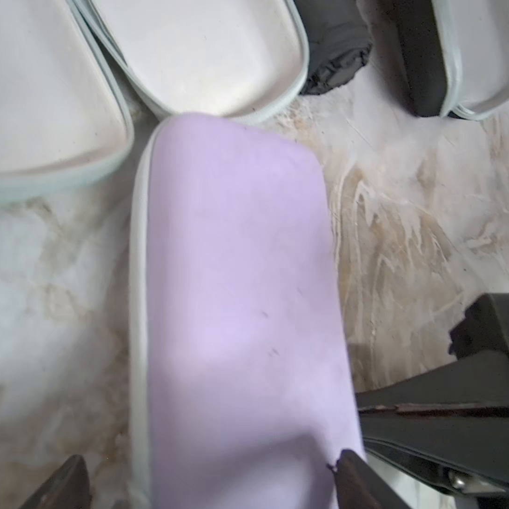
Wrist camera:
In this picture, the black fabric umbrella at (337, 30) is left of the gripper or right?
Right.
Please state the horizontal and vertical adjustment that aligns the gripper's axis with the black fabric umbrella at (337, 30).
Right 6.3 centimeters and up 12.8 centimeters.
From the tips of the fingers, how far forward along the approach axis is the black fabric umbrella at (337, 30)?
14.0 centimeters.
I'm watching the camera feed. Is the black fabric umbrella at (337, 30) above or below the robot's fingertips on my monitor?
Above.
